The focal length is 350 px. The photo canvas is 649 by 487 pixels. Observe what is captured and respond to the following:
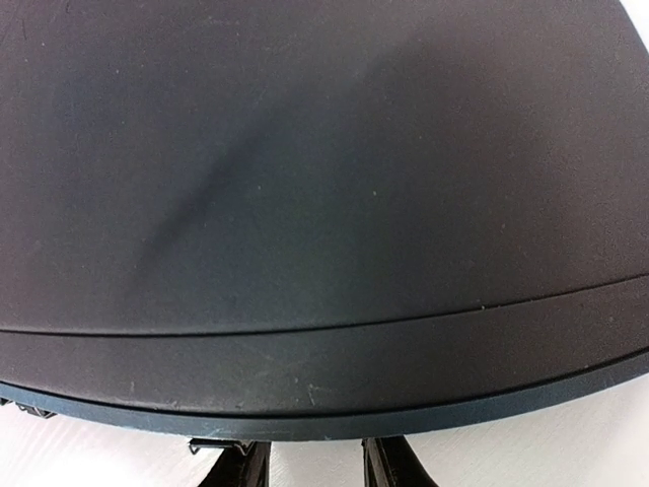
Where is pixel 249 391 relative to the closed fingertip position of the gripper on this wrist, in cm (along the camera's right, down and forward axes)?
(-1.1, -2.6, -3.5)

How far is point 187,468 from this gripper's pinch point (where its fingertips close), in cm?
5.4

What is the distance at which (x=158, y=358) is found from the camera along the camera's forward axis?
0.201 feet

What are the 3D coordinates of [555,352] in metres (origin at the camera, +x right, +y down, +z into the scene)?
(0.042, 0.019, 0.050)

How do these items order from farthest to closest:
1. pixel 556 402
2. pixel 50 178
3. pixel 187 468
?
1. pixel 187 468
2. pixel 50 178
3. pixel 556 402

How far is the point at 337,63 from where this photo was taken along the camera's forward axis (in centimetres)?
6.2

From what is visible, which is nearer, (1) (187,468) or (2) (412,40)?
(2) (412,40)

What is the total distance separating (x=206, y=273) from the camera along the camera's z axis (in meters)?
0.061

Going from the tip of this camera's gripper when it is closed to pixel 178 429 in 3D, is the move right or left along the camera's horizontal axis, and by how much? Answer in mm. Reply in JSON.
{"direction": "left", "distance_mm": 27}

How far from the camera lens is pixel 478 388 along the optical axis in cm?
5.2

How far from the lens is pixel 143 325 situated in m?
0.062

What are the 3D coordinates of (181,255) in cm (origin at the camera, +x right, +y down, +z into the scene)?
(-2.6, 0.2, 6.3)

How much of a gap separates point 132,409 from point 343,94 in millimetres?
77

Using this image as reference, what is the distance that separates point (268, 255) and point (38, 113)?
0.284 ft

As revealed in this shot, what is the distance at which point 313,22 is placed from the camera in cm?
6.4

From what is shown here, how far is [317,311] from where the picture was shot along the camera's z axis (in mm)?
57

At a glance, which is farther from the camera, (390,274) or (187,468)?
(187,468)

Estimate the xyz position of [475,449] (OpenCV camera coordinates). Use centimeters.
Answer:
(4.9, 6.4, 8.8)

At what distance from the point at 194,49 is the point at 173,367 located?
0.069 m

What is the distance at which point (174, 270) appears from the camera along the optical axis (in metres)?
0.063

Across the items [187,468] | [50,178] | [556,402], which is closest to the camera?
[556,402]

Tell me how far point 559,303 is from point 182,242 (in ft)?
0.230

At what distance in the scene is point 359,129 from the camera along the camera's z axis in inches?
2.37

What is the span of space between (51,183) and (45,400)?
0.057m

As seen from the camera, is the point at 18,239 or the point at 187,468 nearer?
the point at 18,239

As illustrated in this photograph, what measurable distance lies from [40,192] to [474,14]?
4.49 inches

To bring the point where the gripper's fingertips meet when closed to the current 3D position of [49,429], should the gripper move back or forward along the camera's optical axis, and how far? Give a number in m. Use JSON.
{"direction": "forward", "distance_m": 0.018}
